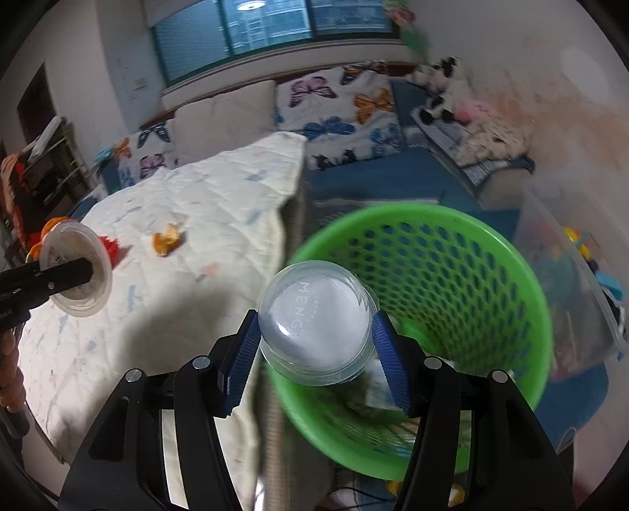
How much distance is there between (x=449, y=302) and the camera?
1.011 ft

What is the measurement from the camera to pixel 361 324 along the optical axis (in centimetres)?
10.1

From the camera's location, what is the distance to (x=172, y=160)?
3.558ft

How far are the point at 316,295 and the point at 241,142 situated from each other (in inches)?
43.42

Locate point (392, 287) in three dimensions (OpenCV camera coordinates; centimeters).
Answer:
(11.4, 5.1, 34.7)

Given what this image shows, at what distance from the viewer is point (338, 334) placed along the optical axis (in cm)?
10.2

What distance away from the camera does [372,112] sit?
37.12 inches

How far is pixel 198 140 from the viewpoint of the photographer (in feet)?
3.325

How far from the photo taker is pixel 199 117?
3.192 feet

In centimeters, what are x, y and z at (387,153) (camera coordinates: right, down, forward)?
(33.4, -46.9, 103.4)

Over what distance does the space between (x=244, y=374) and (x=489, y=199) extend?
2.808 feet

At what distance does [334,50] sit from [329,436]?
1.998 metres

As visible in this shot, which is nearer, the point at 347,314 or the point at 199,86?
the point at 347,314

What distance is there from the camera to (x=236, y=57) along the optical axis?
1397 millimetres

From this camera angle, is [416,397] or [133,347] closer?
[416,397]

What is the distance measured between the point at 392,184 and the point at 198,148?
93.2cm

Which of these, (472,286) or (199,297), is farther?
(472,286)

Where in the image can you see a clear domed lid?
(317, 322)
